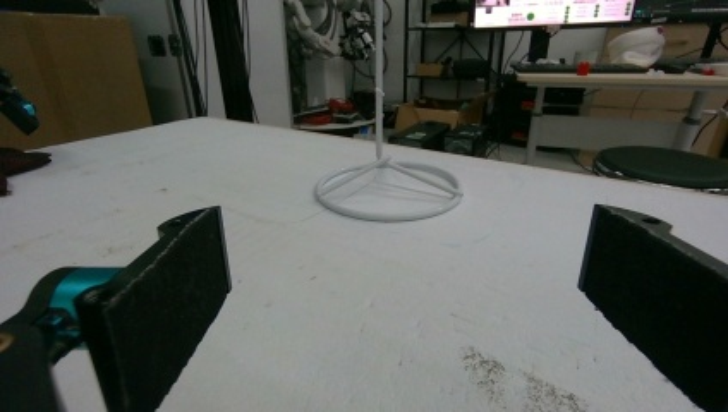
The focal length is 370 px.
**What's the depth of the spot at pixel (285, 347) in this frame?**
0.177 m

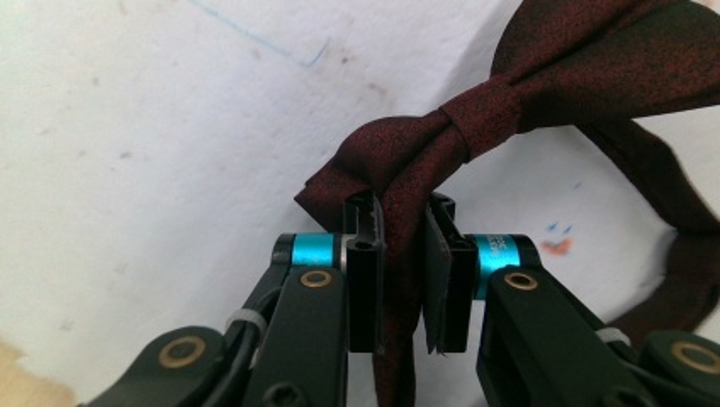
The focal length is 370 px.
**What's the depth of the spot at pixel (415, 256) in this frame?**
0.094 m

